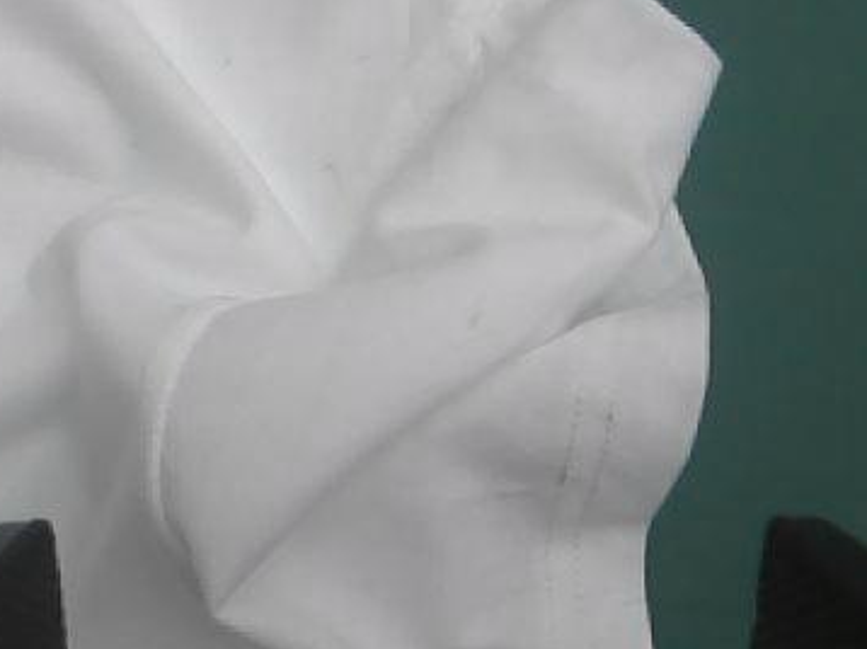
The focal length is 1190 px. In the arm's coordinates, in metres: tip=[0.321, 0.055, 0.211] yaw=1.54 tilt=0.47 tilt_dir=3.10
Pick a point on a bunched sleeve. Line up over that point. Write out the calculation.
Bunched sleeve: pixel (463, 468)
Spot straight below the gripper: (389, 519)
Gap right in the picture ≈ 0.014 m
Gap up in the picture ≈ 0.009 m
Picture right, in the arm's axes = (cos(yaw), sin(yaw)) = (cos(1.54), sin(1.54)) = (0.031, 1.000)
Picture up, in the arm's axes = (-sin(yaw), cos(yaw)) = (-1.000, 0.031)
Move = gap right × picture right + gap up × picture up = 0.014 × (0.031, 1.000) + 0.009 × (-1.000, 0.031) = (-0.009, 0.014) m
New position = tip + move = (0.321, 0.055) + (-0.009, 0.014) = (0.312, 0.069) m
Length of the move = √((-0.009)² + 0.014²) = 0.017 m
Lined up already (within 0.02 m)? 0.017 < 0.02, so yes
